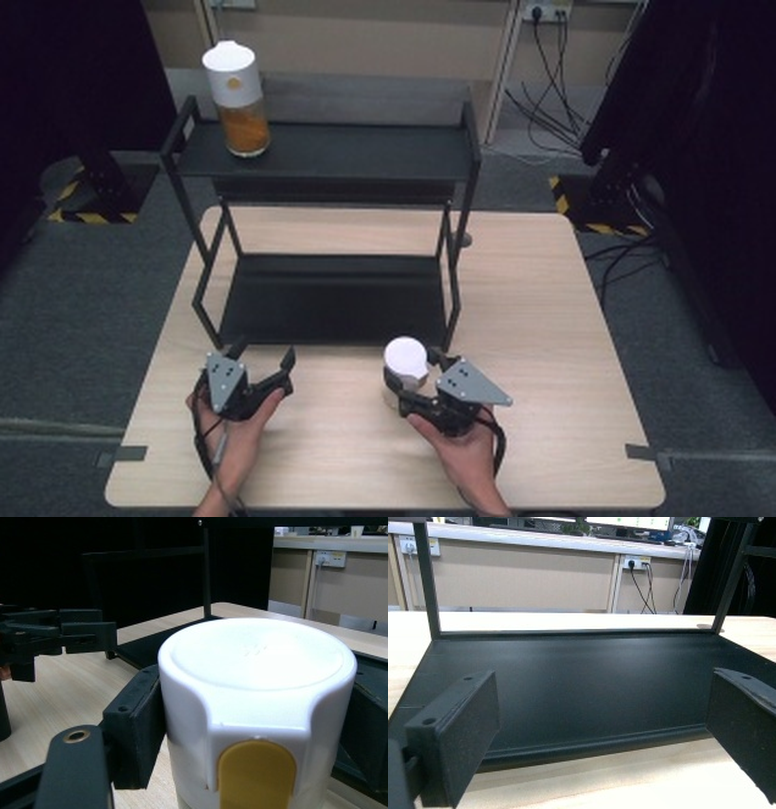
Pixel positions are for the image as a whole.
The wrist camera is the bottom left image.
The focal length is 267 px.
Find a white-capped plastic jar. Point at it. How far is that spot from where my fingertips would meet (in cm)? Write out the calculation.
Where the fingertips would meet: at (245, 679), depth ≈ 11.2 cm
White-capped plastic jar: at (257, 700), depth ≈ 6.4 cm
Forward = object depth - fingertip depth = 6.4 - 11.2 = -4.8 cm
Right of the fingertips ≈ -0.1 cm
Down from the fingertips ≈ 0.2 cm
Distance = √(forward² + right² + down²) = √((-4.8)² + (-0.1)² + 0.2²) = 4.8 cm
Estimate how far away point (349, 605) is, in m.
1.455
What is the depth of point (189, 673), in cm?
7.2
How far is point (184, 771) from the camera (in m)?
0.085
